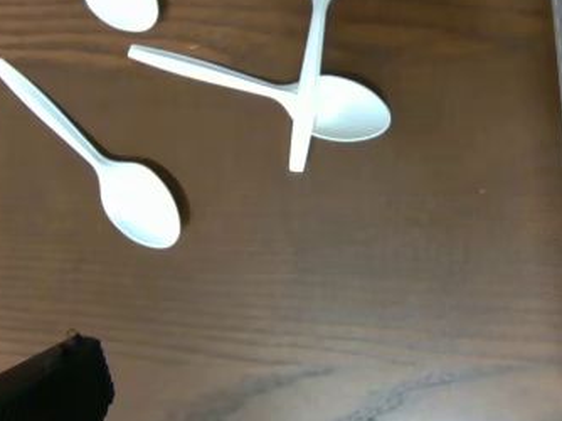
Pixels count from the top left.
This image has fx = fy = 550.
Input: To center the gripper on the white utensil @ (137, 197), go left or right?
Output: Left
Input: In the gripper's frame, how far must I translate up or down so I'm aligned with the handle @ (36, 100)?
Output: 3.5 cm down
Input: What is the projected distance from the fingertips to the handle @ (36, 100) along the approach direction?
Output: 25.1 cm
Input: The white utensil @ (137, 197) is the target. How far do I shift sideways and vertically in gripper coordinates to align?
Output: 12.8 cm to the left, then 8.1 cm down
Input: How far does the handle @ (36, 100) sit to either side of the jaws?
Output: 19.8 cm to the left
